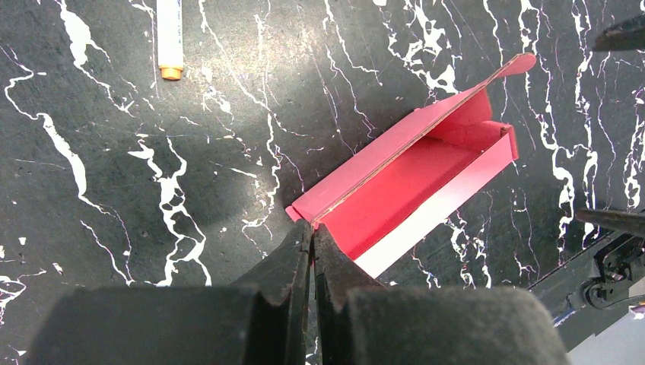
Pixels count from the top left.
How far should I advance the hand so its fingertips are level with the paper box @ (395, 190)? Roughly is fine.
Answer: 5 cm
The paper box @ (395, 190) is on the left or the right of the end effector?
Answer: right
